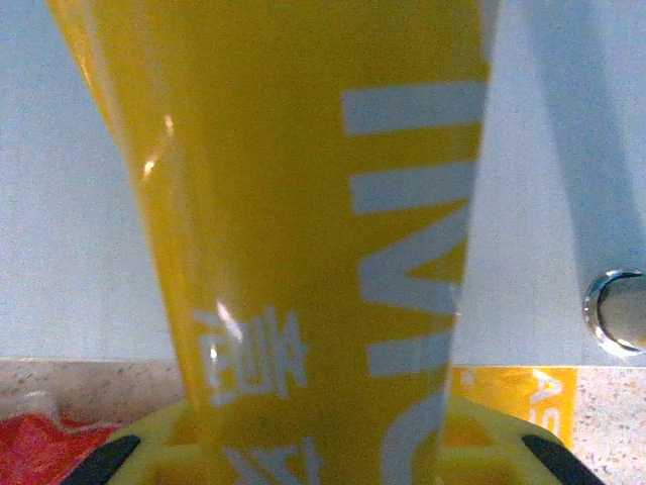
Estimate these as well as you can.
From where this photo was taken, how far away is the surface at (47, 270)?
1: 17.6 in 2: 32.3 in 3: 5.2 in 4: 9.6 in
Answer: 3
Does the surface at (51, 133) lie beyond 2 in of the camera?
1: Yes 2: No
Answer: 1
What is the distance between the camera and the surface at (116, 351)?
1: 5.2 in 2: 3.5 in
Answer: 1
